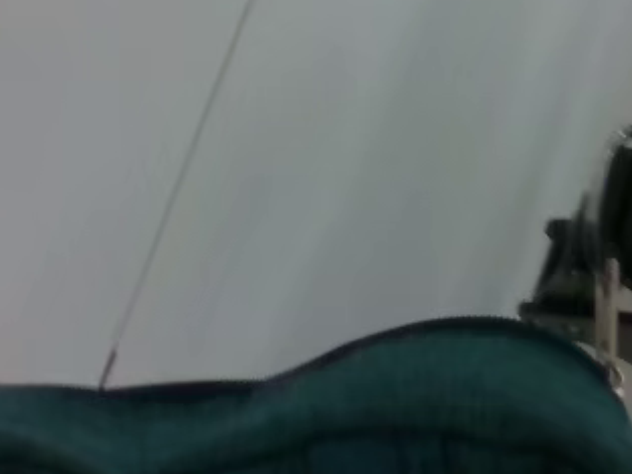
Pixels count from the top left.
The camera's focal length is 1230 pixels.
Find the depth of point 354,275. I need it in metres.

0.887m

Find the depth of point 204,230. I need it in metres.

0.697m

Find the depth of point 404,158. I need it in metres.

0.893m

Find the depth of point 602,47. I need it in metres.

1.195m

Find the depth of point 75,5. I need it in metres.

0.541m

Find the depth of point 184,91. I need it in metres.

0.632m

